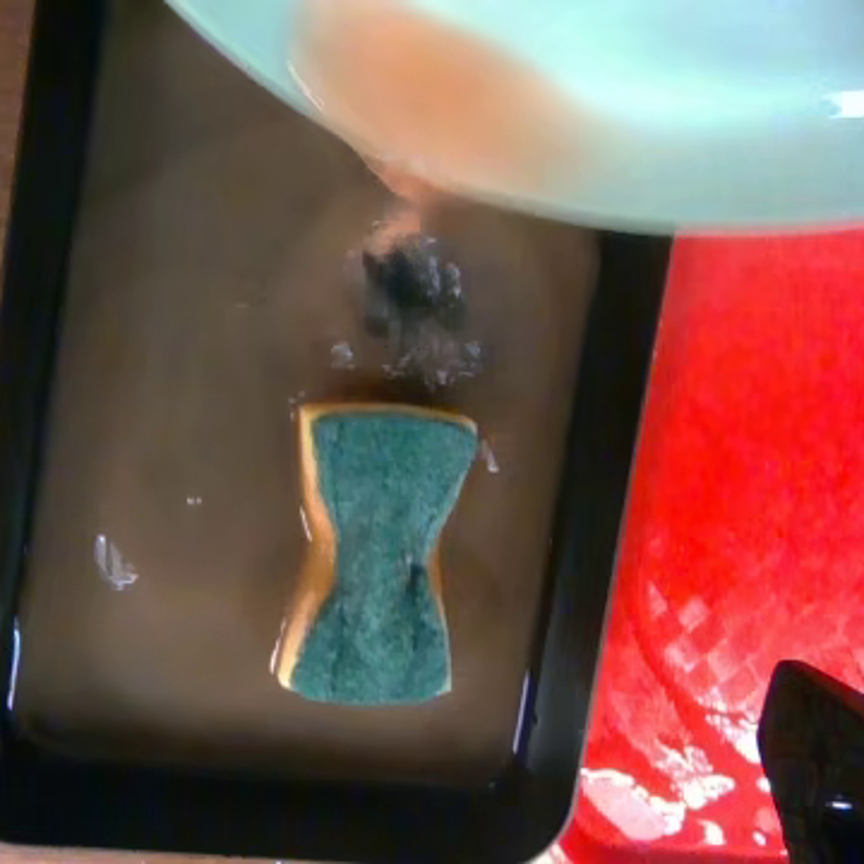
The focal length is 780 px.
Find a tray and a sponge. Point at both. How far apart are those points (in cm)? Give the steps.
Tray: at (58, 800), depth ≈ 23.2 cm
Sponge: at (363, 656), depth ≈ 24.8 cm
Gap across the image ≈ 9.9 cm
Depth gap = 24.8 - 23.2 = 1.6 cm
Total distance = sqrt(gap across the image^2 + depth gap^2) = sqrt(9.9^2 + 1.6^2) = 10.0 cm
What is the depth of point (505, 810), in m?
0.265
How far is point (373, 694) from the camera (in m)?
0.250
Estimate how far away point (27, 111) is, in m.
0.202
